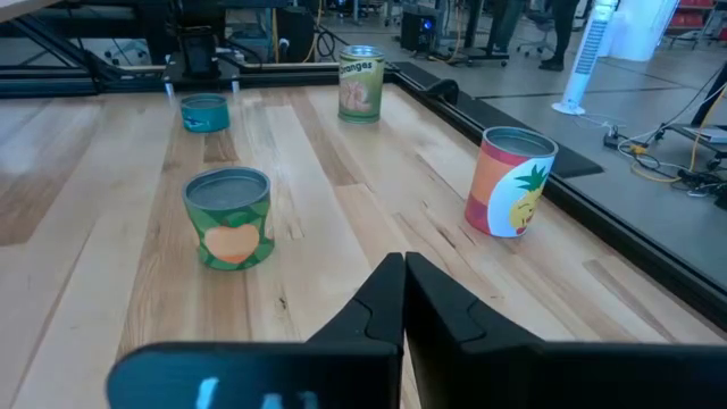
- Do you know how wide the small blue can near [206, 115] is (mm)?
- 59 mm
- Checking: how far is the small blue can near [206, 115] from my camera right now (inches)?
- 19.5 in
